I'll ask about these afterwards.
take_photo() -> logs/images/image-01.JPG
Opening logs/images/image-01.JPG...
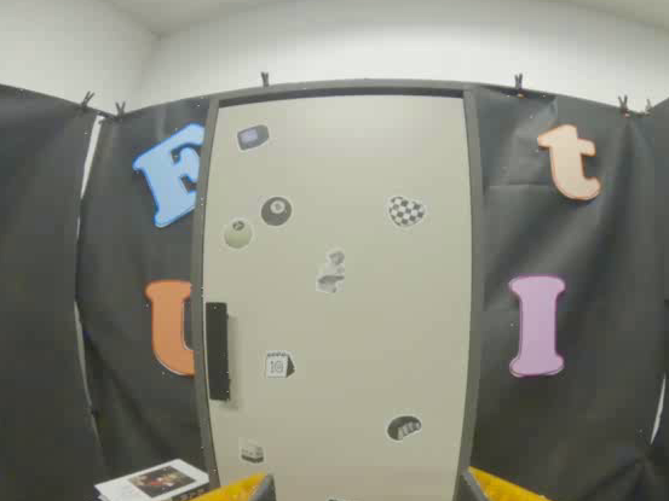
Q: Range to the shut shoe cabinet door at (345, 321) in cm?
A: roughly 42.5 centimetres
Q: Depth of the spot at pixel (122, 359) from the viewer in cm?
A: roughly 103.5 centimetres
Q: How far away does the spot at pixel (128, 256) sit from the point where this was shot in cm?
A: roughly 109.6 centimetres
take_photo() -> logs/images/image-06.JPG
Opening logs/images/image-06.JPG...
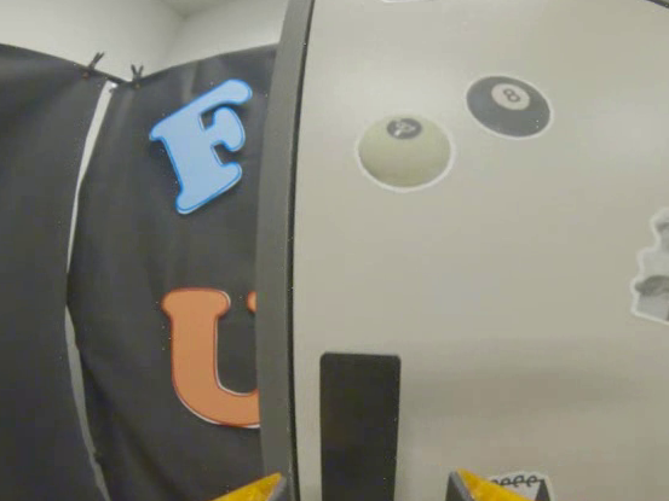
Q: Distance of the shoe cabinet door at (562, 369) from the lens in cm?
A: roughly 15.6 centimetres
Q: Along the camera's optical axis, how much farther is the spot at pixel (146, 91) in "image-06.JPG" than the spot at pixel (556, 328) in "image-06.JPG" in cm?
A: roughly 73.4 centimetres
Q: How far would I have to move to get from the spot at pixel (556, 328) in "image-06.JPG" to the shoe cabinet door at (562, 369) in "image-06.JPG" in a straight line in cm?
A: roughly 2.4 centimetres
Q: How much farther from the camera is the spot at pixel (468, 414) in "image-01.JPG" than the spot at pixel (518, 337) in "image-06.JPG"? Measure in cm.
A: 22.3 centimetres
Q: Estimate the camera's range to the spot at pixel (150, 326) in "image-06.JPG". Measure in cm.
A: roughly 76.2 centimetres
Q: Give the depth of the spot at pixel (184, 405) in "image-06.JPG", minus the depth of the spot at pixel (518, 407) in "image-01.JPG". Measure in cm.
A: -19.0 centimetres
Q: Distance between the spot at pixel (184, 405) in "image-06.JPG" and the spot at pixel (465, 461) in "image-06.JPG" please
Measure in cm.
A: roughly 71.6 centimetres
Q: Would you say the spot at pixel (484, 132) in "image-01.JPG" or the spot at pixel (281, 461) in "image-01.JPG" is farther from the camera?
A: the spot at pixel (484, 132) in "image-01.JPG"
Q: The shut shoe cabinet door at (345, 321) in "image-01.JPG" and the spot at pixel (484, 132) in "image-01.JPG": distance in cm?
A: roughly 90.0 centimetres
